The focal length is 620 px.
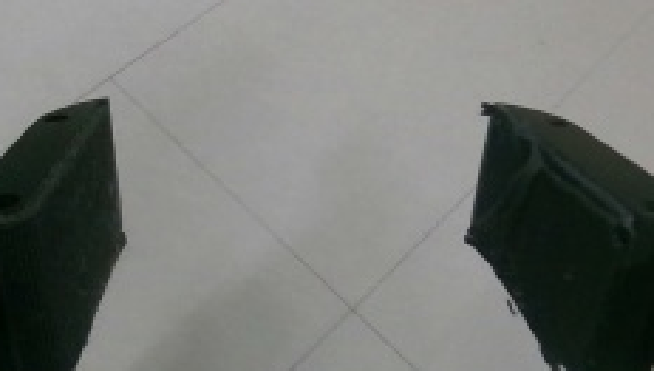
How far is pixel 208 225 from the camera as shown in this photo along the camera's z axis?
149mm

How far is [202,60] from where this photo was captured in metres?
0.17

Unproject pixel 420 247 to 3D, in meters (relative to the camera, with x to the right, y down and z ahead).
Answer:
(0.022, 0.015, 0.152)

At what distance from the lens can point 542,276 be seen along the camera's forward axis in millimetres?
96

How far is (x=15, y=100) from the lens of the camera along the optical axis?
162 millimetres

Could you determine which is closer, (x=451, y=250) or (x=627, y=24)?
(x=451, y=250)

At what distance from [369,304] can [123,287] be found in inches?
2.27

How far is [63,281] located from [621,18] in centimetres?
18.0

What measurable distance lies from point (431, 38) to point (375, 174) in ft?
0.17

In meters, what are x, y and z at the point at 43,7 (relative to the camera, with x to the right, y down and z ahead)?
(-0.086, -0.054, 0.179)

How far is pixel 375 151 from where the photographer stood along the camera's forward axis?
6.47 inches

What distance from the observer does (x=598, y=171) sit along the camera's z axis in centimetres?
8.9

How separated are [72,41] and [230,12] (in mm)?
47

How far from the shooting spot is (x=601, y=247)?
3.25 inches

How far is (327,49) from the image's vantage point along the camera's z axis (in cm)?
18.0

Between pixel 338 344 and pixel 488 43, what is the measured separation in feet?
0.33

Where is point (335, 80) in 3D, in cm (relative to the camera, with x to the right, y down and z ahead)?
(0.2, -2.9, 17.5)

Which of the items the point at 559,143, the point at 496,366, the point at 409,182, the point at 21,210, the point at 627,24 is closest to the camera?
the point at 21,210

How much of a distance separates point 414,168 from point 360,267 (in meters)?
0.03

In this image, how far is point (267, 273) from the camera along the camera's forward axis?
145 millimetres

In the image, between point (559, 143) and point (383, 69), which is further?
point (383, 69)

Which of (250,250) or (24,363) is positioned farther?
(250,250)

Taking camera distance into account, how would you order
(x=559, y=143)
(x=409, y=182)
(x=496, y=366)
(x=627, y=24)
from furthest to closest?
(x=627, y=24), (x=409, y=182), (x=496, y=366), (x=559, y=143)
